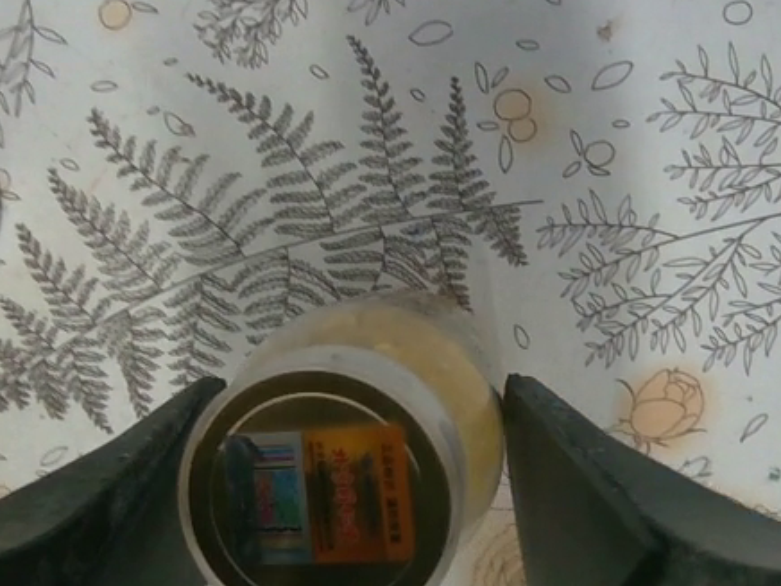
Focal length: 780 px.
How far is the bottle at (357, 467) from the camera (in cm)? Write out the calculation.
True span: about 4.0 cm
Edge pixels: (240, 371), (458, 549)
Apparent span = sqrt((458 - 240)^2 + (549 - 371)^2) = 281 px
Distance from the camera = focal length * true span / apparent span = 780 * 4.0 / 281 = 11.1 cm
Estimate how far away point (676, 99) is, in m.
0.186
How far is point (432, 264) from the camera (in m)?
0.198
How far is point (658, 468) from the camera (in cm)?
9.9
